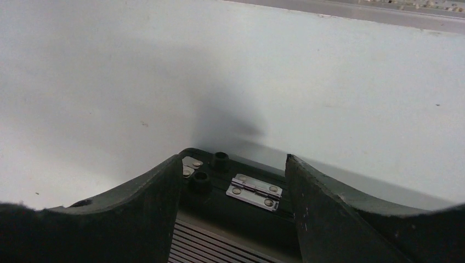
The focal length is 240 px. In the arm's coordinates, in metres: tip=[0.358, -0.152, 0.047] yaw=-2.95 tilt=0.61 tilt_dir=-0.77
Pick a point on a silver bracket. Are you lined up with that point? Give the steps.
Silver bracket: pixel (255, 192)
Where the gripper would land, going straight down: (250, 139)
Error right in the picture ~ 0.017 m
Error up in the picture ~ -0.018 m
Picture right, in the arm's axes = (cos(yaw), sin(yaw)) = (cos(-2.95), sin(-2.95)) = (-0.982, -0.190)
Picture up, in the arm's axes = (-sin(yaw), cos(yaw)) = (0.190, -0.982)
Move = error right * picture right + error up * picture up = 0.017 * (-0.982, -0.190) + (-0.018) * (0.190, -0.982) = (-0.020, 0.014) m
Goal = tip + move = (0.358, -0.152) + (-0.020, 0.014) = (0.338, -0.138) m
Distance to move = sqrt((-0.020)**2 + 0.014**2) = 0.024 m
Lined up (within 0.02 m)? 0.024 >= 0.02, so no
